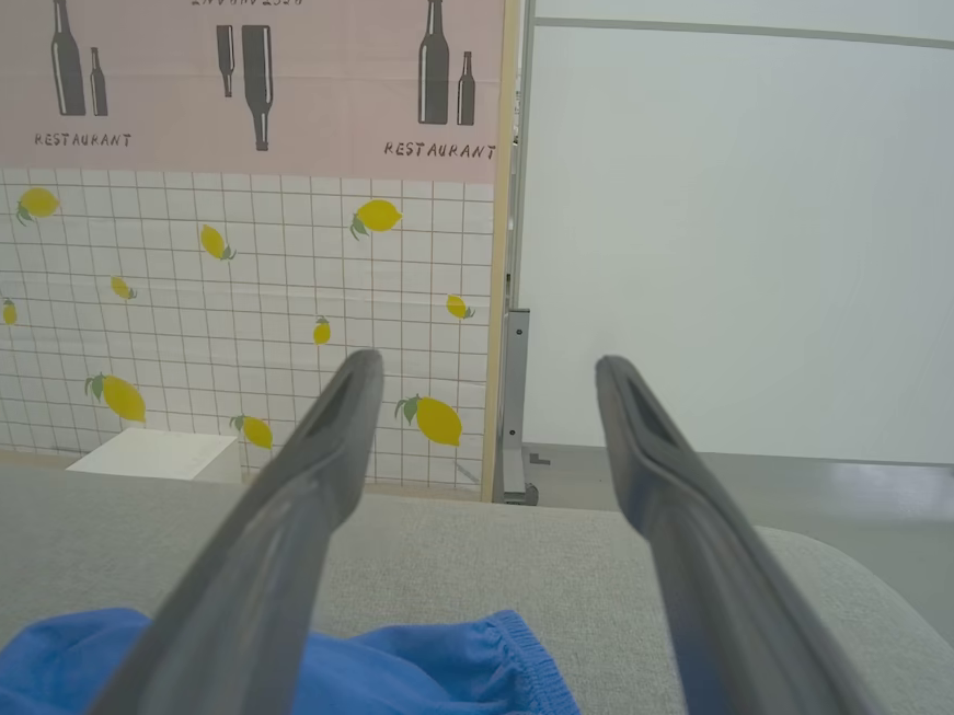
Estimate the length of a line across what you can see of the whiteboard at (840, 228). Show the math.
Actual span ≈ 76.3 cm
Edge pixels: (828, 458), (850, 43)
Span in the image = √((850 - 828)² + (458 - 43)²) = 416 px
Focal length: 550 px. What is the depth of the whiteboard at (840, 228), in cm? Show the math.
Distance = focal length × actual span / span in the image = 550 × 76.3 / 416 = 100.9 cm
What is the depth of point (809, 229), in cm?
96.6
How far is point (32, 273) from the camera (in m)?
0.935
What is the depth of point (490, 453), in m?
0.945
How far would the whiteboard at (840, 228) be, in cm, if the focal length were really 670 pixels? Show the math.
Distance = focal length × actual span / span in the image = 670 × 76.3 / 416 = 122.9 cm
